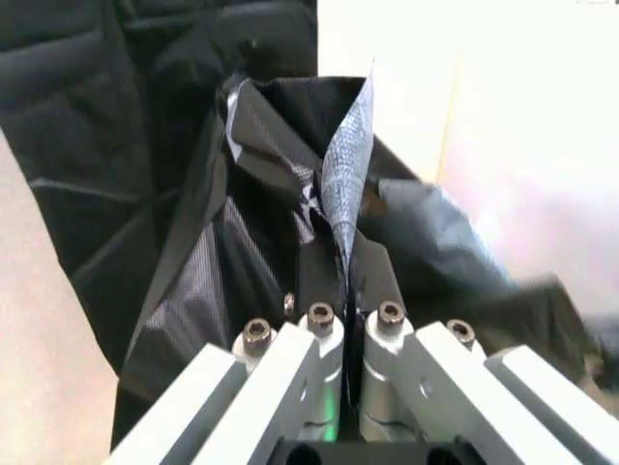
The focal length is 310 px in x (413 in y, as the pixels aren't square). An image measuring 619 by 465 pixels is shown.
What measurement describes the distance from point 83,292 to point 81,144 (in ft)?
0.30

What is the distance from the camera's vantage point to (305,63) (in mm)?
356

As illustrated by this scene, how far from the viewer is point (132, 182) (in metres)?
0.26

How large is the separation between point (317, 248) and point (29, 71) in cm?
20.6

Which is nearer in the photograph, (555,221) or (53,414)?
(53,414)

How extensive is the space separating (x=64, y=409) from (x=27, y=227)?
0.553 feet

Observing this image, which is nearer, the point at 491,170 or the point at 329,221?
the point at 329,221

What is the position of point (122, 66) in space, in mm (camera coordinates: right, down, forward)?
(-143, -96, 239)

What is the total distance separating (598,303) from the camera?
1.740 ft

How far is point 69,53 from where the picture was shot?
0.680 feet

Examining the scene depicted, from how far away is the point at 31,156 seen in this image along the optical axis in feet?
0.67

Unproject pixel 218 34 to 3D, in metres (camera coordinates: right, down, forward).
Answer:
(-0.081, -0.135, 0.282)

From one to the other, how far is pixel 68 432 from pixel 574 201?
76.6 centimetres

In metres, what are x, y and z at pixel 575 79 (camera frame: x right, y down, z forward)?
(0.412, -0.178, 0.481)

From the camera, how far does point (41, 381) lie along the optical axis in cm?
31.6

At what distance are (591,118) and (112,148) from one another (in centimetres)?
63.5

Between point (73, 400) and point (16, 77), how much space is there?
27.5 cm

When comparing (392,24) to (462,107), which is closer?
(392,24)

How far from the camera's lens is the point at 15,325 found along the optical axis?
0.29 meters

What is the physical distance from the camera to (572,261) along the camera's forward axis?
0.55 m

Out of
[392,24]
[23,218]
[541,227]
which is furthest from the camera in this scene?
[541,227]

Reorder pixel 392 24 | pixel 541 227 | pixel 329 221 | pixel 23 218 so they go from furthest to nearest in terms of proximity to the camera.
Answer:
pixel 541 227
pixel 392 24
pixel 23 218
pixel 329 221

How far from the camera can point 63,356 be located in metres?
0.32
